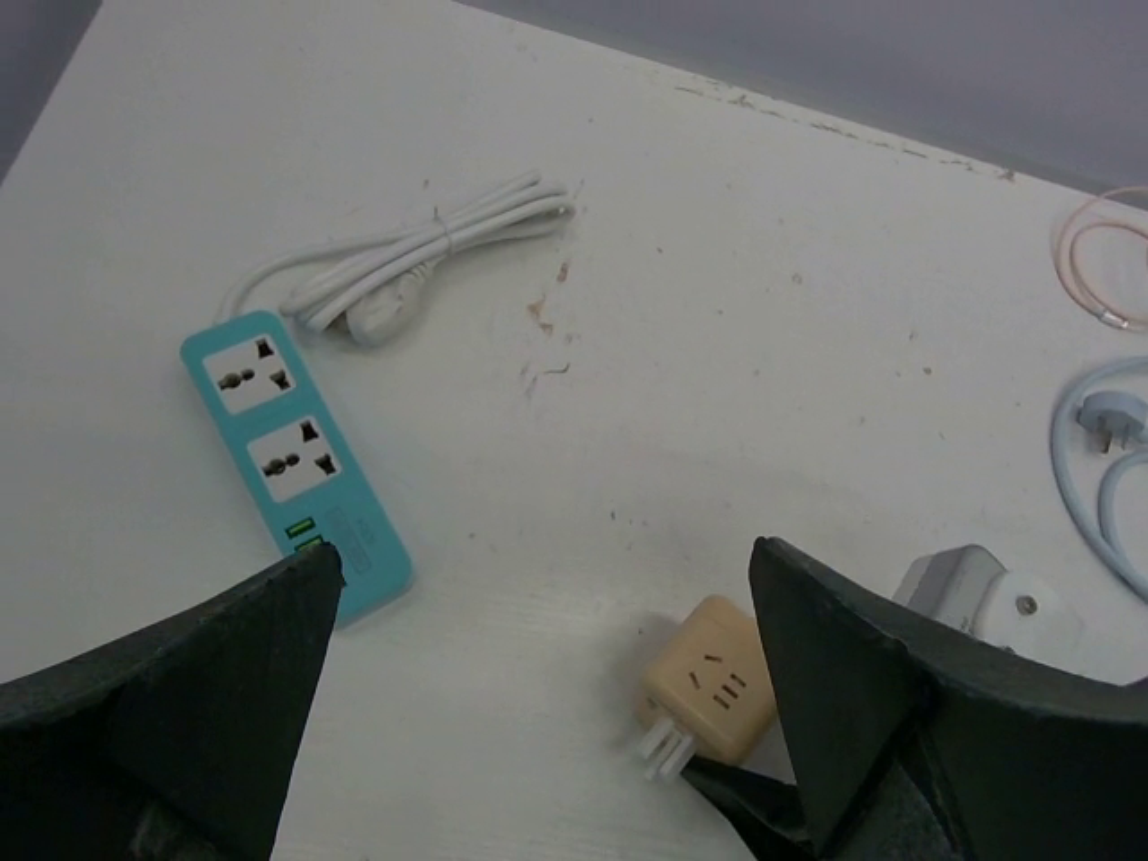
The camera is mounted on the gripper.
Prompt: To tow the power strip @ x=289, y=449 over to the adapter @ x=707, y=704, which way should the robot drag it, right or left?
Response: right

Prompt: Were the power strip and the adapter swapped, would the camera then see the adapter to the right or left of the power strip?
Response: left

